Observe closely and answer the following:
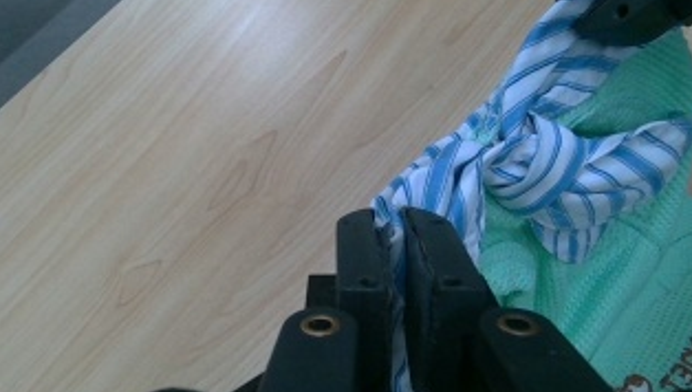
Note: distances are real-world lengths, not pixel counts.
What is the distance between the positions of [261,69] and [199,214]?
105 millimetres

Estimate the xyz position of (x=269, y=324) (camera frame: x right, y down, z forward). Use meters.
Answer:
(-0.037, 0.063, 0.228)

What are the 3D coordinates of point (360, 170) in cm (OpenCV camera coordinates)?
(0.8, -1.4, 26.3)

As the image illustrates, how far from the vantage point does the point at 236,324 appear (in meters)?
0.230

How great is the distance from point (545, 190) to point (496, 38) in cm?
21.9

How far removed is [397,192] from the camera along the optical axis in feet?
0.321

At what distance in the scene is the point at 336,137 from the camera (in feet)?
0.903

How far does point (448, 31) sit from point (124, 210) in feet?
0.729

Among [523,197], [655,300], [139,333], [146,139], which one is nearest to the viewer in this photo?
[523,197]

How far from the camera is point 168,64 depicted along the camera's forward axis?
32.2 cm

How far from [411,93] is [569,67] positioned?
0.175m

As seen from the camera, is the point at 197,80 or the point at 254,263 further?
the point at 197,80

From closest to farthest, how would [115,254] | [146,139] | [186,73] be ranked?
[115,254] < [146,139] < [186,73]

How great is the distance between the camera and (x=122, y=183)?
0.281m

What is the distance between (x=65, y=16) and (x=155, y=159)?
1146mm

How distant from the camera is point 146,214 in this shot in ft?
0.880

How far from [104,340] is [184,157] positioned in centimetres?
11.1

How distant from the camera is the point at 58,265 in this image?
0.853ft

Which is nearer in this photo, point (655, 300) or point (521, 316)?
point (521, 316)

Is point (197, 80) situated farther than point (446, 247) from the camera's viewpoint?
Yes

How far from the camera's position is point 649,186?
111mm

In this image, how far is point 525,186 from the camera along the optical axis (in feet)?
0.334

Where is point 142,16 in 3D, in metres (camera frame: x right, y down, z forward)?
(-0.148, -0.130, 0.349)
